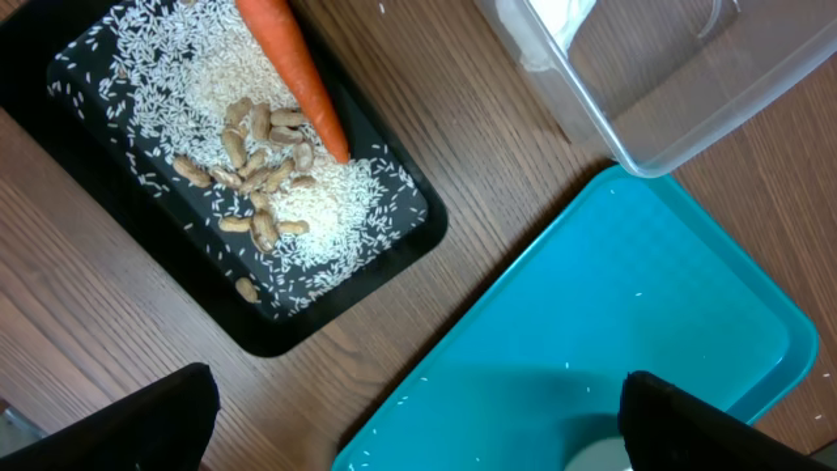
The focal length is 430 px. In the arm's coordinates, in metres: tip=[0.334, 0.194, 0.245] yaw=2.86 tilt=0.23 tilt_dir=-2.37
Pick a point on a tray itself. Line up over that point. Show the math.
Tray itself: pixel (634, 293)
Where the gripper would land: (383, 197)
Error right in the picture ≈ 0.225 m
Error up in the picture ≈ -0.089 m
Picture right, in the arm's axes = (cos(yaw), sin(yaw)) = (cos(2.86), sin(2.86)) = (-0.961, 0.278)
Picture up, in the arm's axes = (-sin(yaw), cos(yaw)) = (-0.278, -0.961)
Move = error right × picture right + error up × picture up = 0.225 × (-0.961, 0.278) + (-0.089) × (-0.278, -0.961) = (-0.191, 0.148) m
New position = tip + move = (0.334, 0.194) + (-0.191, 0.148) = (0.143, 0.342) m
Length of the move = √((-0.191)² + 0.148²) = 0.242 m
Already lined up (within 0.02 m)? 0.242 ≥ 0.02, so no
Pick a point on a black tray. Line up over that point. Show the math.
Black tray: pixel (50, 21)
Where the gripper would land: (383, 197)
Error right in the picture ≈ -0.215 m
Error up in the picture ≈ 0.120 m
Picture right, in the arm's axes = (cos(yaw), sin(yaw)) = (cos(2.86), sin(2.86)) = (-0.961, 0.278)
Picture up, in the arm's axes = (-sin(yaw), cos(yaw)) = (-0.278, -0.961)
Move = error right × picture right + error up × picture up = -0.215 × (-0.961, 0.278) + 0.120 × (-0.278, -0.961) = (0.173, -0.175) m
New position = tip + move = (0.334, 0.194) + (0.173, -0.175) = (0.507, 0.019) m
Length of the move = √(0.173² + (-0.175)²) = 0.246 m
Already lined up (within 0.02 m)? 0.246 ≥ 0.02, so no
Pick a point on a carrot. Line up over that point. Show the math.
Carrot: pixel (283, 26)
Where the gripper would land: (383, 197)
Error right in the picture ≈ -0.064 m
Error up in the picture ≈ 0.118 m
Picture right, in the arm's axes = (cos(yaw), sin(yaw)) = (cos(2.86), sin(2.86)) = (-0.961, 0.278)
Picture up, in the arm's axes = (-sin(yaw), cos(yaw)) = (-0.278, -0.961)
Move = error right × picture right + error up × picture up = -0.064 × (-0.961, 0.278) + 0.118 × (-0.278, -0.961) = (0.029, -0.131) m
New position = tip + move = (0.334, 0.194) + (0.029, -0.131) = (0.363, 0.063) m
Length of the move = √(0.029² + (-0.131)²) = 0.134 m
Already lined up (within 0.02 m)? 0.134 ≥ 0.02, so no
